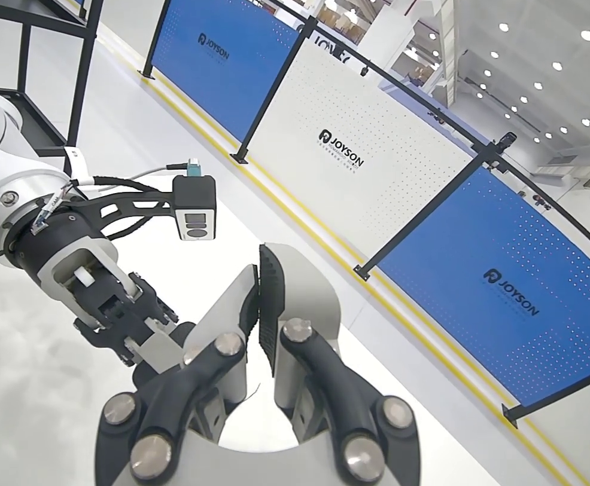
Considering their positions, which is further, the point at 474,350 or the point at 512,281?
the point at 474,350

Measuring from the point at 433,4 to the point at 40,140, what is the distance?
18.262ft

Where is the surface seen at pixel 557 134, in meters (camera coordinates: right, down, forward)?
(4.711, -1.950, 5.386)

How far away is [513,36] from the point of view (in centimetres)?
451.3

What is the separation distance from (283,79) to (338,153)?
535 millimetres

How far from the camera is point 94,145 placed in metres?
1.235

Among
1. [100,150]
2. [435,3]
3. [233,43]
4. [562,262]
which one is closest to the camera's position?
[100,150]

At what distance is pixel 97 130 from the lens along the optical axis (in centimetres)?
131.9

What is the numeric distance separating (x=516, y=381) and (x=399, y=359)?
0.672 metres

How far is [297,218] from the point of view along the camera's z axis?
186.0 centimetres

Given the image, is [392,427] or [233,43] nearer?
[392,427]

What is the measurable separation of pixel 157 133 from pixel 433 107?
1501mm

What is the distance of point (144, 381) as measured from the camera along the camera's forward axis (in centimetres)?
18.4

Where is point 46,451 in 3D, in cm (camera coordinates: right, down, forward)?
(-21.4, 18.2, 22.8)

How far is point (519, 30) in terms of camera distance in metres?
4.365

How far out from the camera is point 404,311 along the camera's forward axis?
6.297ft

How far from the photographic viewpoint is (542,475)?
188.0cm

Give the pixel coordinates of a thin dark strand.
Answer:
(254, 392)
